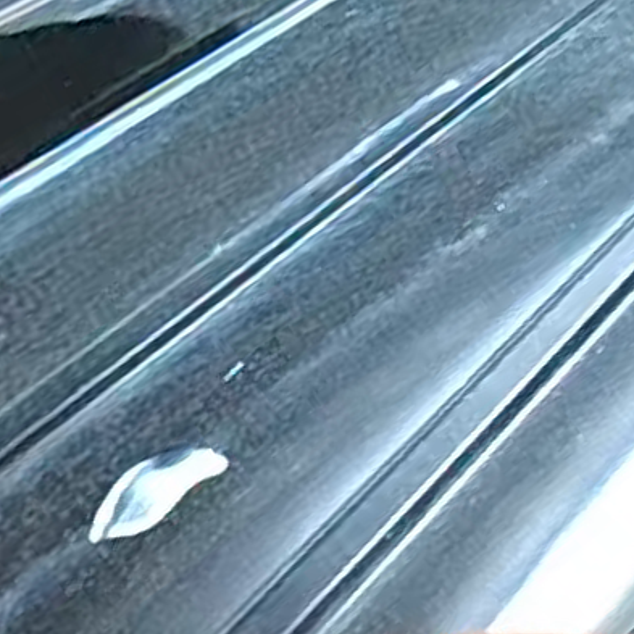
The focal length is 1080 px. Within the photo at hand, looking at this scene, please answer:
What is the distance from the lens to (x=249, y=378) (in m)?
0.541

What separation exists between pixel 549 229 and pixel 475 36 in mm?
200

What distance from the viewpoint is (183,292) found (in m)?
0.585

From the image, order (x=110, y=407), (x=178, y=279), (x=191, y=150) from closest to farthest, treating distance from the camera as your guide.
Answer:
(x=110, y=407) → (x=178, y=279) → (x=191, y=150)

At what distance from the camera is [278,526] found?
479 millimetres

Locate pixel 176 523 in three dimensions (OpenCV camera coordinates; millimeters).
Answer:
(-61, 91, 486)

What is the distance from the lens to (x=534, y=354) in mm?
515

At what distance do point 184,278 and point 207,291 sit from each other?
0.053ft

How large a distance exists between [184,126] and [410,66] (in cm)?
15.0

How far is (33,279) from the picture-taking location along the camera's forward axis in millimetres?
608

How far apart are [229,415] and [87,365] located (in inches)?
3.17

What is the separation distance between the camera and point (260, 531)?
0.477 meters

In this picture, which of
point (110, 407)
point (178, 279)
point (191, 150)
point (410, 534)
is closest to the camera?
point (410, 534)

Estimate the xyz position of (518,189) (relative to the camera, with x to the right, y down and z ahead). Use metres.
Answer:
(0.115, -0.073, 0.623)

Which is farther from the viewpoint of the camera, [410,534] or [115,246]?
[115,246]

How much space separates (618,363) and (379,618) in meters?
0.178

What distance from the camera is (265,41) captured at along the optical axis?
770 mm

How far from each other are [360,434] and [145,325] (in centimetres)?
13.1

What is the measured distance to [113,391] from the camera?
54.4 cm

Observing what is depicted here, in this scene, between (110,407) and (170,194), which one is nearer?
(110,407)

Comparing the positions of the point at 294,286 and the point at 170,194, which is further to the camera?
the point at 170,194

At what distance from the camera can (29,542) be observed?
1.597 ft

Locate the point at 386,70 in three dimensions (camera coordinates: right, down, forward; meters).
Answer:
(0.046, -0.159, 0.728)
